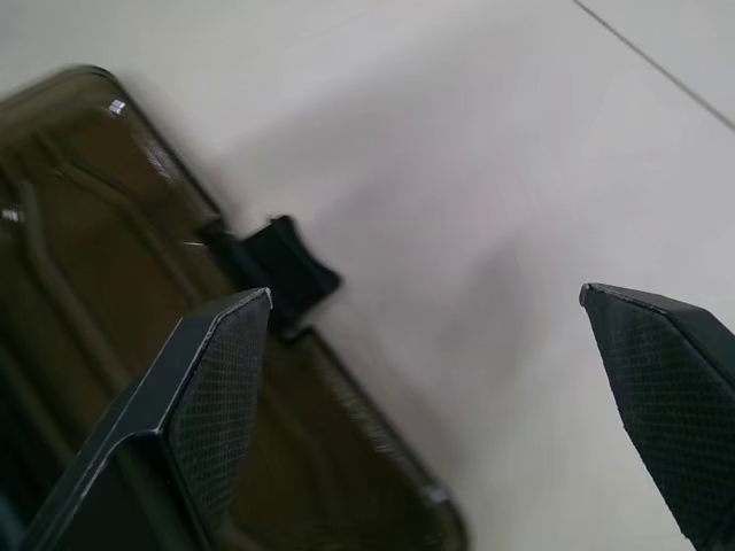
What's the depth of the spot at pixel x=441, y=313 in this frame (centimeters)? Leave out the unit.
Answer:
16
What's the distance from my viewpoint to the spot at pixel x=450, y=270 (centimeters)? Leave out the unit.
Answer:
16
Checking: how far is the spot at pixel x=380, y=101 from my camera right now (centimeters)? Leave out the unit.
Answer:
19
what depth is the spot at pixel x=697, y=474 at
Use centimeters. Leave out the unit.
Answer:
7
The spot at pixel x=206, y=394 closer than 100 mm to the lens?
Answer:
yep
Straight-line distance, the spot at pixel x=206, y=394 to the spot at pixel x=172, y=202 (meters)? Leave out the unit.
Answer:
0.11
